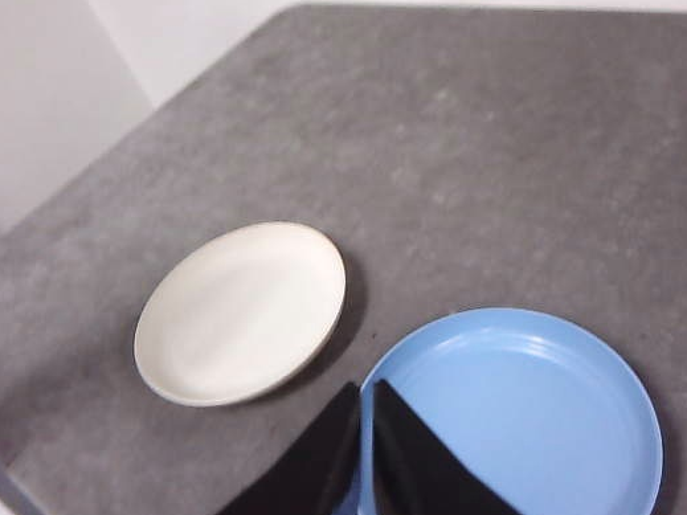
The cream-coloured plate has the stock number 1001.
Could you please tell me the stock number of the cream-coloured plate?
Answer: The stock number of the cream-coloured plate is 1001.
Who is nearer to the camera, the spot at pixel (665, 343) or the white plate located at (240, 314)?
Answer: The spot at pixel (665, 343)
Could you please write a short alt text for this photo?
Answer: A cream plate and a blue plate sit on a mottled grey surface, with dark gripper fingers in the foreground.
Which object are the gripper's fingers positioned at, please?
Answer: The blue plate's rim
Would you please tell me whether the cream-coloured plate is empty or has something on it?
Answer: The cream-coloured plate is empty.
